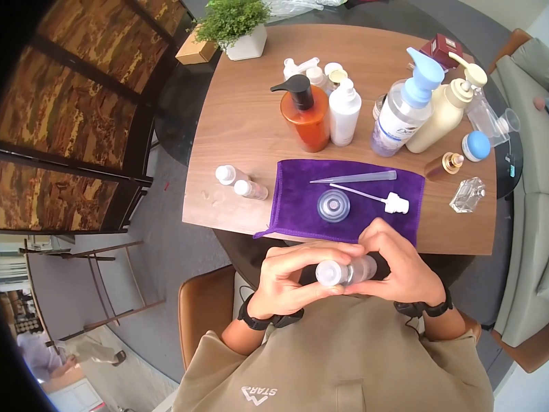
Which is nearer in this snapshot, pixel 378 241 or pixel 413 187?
pixel 378 241

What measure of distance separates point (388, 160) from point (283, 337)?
0.370 meters

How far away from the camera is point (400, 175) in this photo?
13.52 inches

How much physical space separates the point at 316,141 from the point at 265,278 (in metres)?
0.241

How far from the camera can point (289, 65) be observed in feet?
0.904

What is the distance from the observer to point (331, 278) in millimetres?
199

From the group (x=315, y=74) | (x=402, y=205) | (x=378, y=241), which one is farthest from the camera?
(x=402, y=205)

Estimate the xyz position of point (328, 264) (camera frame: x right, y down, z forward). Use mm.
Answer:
(53, 59, 202)

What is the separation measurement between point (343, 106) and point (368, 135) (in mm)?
165

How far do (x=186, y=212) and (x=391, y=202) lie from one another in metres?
0.435

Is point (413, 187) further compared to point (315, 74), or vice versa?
point (413, 187)

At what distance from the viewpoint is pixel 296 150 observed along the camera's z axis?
0.404 m

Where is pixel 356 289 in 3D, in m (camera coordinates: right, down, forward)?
(0.103, 0.108, 0.243)

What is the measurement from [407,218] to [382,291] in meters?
0.167

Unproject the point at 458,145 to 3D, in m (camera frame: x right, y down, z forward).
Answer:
(0.381, -0.131, 0.305)

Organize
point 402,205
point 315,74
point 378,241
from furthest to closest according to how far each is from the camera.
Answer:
1. point 402,205
2. point 315,74
3. point 378,241

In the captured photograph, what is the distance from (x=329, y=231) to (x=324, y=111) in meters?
0.211

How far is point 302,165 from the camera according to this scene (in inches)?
15.49

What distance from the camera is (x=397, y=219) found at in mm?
331

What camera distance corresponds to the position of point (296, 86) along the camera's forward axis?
8.59 inches

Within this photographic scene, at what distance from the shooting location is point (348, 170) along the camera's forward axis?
1.202ft

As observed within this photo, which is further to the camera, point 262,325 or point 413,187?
point 413,187

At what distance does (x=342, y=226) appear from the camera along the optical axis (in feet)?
1.223
